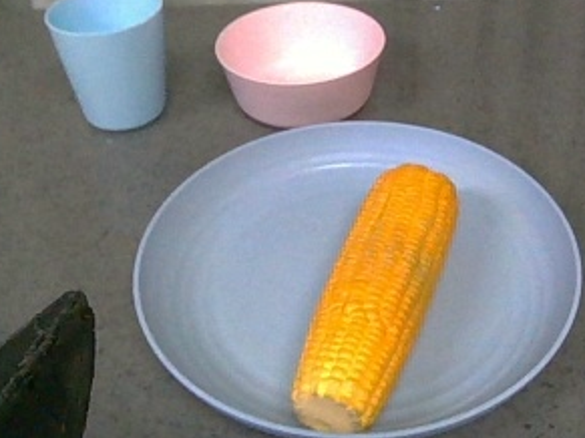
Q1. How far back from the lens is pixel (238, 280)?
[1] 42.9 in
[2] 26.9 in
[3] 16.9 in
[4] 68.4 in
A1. 3

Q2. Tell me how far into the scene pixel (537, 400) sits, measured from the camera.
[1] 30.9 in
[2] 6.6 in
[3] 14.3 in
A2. 3

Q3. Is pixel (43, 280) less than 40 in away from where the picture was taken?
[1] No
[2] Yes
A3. 2

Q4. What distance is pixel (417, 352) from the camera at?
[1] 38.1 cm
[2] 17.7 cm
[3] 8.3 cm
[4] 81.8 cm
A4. 1

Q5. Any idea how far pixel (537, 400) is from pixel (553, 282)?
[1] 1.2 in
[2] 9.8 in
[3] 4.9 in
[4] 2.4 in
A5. 4

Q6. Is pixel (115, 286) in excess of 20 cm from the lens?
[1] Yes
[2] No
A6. 1

